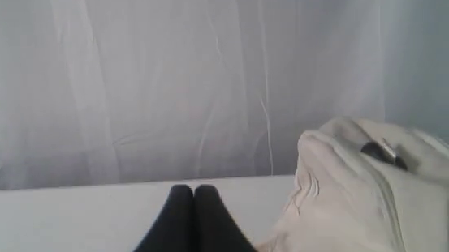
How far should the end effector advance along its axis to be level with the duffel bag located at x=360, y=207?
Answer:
14.9 cm
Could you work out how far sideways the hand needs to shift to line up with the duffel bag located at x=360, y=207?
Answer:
12.4 cm right
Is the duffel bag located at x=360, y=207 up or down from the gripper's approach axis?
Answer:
down
